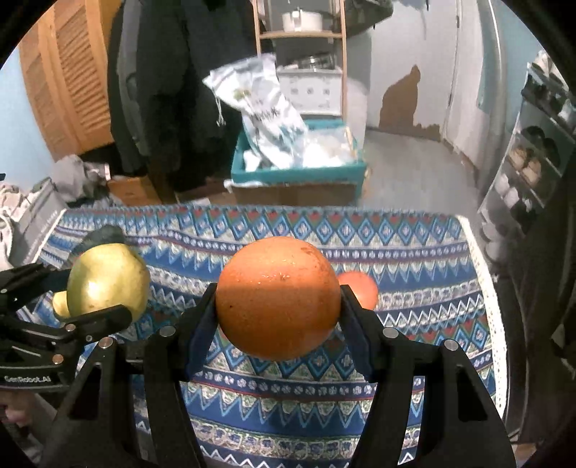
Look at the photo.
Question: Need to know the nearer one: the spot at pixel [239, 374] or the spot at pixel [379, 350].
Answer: The spot at pixel [379, 350].

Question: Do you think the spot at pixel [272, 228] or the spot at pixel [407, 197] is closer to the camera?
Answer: The spot at pixel [272, 228].

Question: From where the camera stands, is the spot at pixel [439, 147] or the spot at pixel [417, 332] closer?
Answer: The spot at pixel [417, 332].

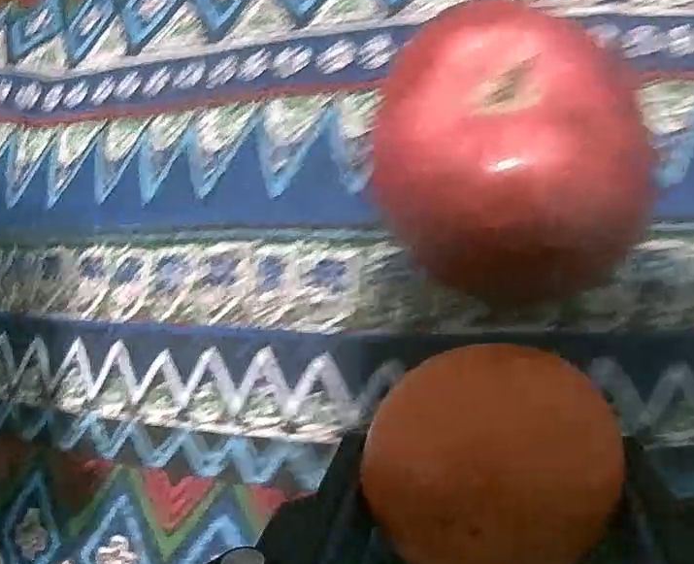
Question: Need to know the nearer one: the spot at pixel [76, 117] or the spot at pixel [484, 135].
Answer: The spot at pixel [484, 135].

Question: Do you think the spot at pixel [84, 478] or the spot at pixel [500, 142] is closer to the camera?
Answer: The spot at pixel [500, 142].

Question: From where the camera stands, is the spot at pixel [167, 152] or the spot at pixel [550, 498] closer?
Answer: The spot at pixel [550, 498].

